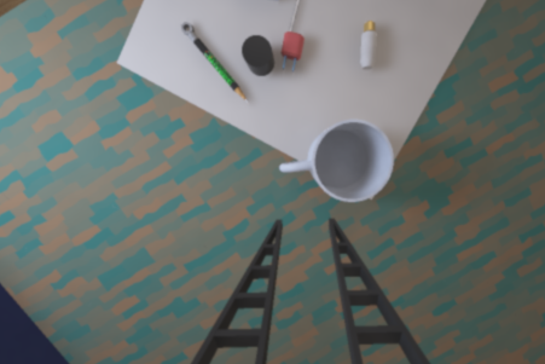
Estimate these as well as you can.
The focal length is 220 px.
<question>Is the gripper pointing at the cylinder tightly enough, meaning within 5 cm?
Options: Yes | No</question>
<answer>No</answer>
<question>Is the gripper pointing at the charger at (x=291, y=47) tightly enough, meaning within 5 cm?
Options: No | Yes</question>
<answer>No</answer>
<question>Relative to the claw's center line in the wrist camera, how far up or down is the driver bit?
Options: up 14.8 cm | down 14.8 cm</question>
<answer>up 14.8 cm</answer>
<question>Need depth of the pencil from the camera.
Options: 13.3 cm | 27.5 cm</question>
<answer>27.5 cm</answer>
<question>In the wrist camera image, what side-to-side and up-down translation aligns the tool tip with the surface at (x=416, y=231)?
Options: left 16.8 cm, then up 13.4 cm | right 16.8 cm, then down 13.4 cm | left 16.8 cm, then down 13.4 cm | right 16.8 cm, then up 13.4 cm</question>
<answer>right 16.8 cm, then down 13.4 cm</answer>
